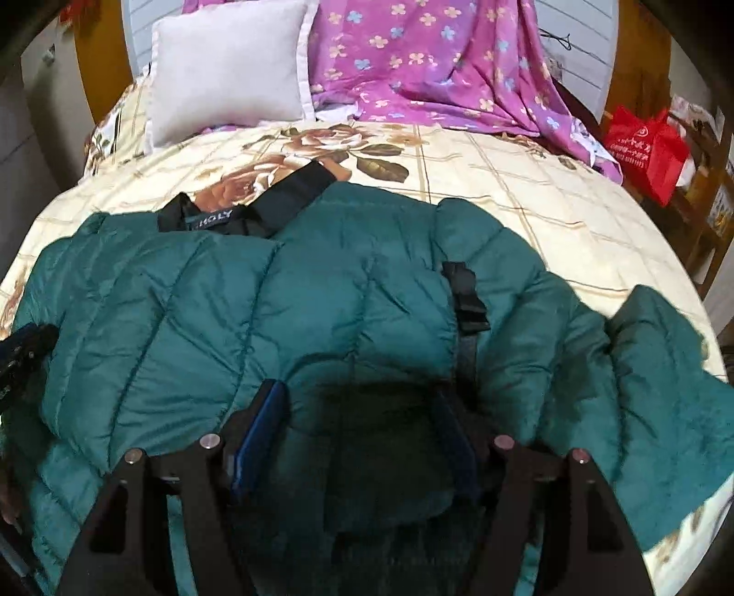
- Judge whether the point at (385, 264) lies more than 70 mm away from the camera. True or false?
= true
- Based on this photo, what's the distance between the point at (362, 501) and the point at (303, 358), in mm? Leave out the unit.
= 60
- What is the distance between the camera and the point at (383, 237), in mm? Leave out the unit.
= 166
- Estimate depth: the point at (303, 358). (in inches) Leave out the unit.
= 4.3
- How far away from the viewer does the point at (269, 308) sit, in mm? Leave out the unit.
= 119
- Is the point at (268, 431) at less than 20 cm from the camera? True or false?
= true
